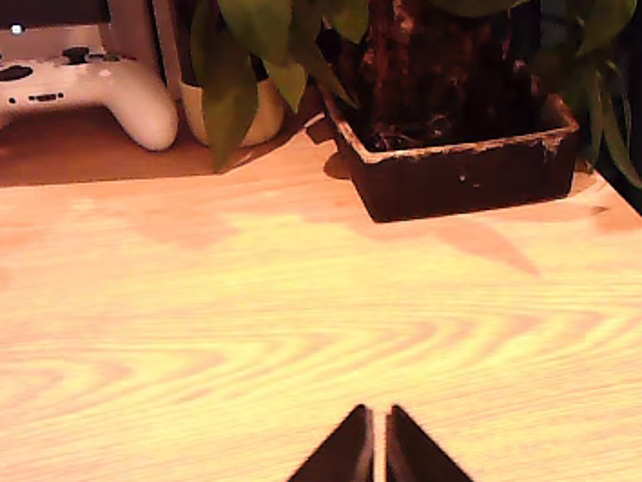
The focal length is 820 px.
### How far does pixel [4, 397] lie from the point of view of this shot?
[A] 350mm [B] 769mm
A

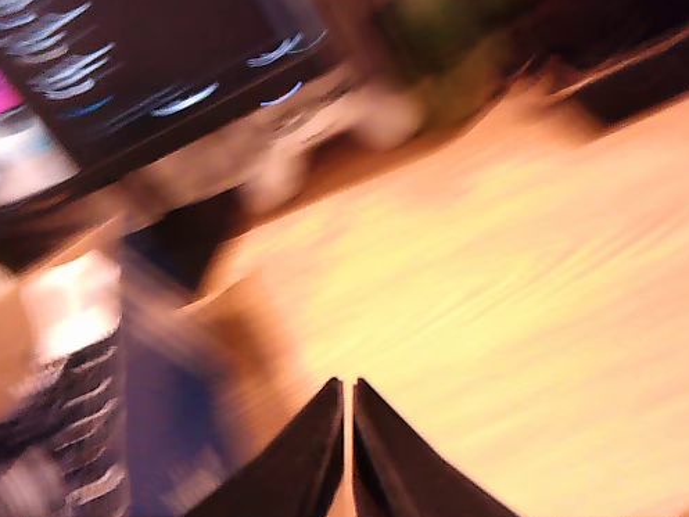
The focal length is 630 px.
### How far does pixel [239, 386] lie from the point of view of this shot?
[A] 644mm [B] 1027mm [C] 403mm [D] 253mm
C

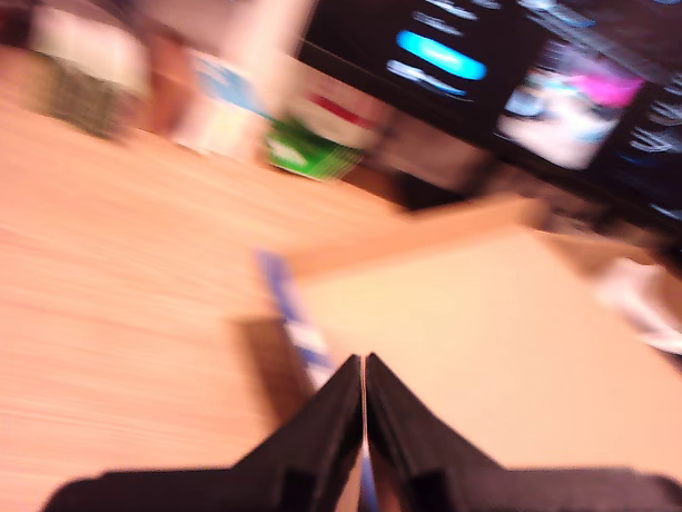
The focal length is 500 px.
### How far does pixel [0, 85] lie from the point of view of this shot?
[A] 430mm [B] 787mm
A

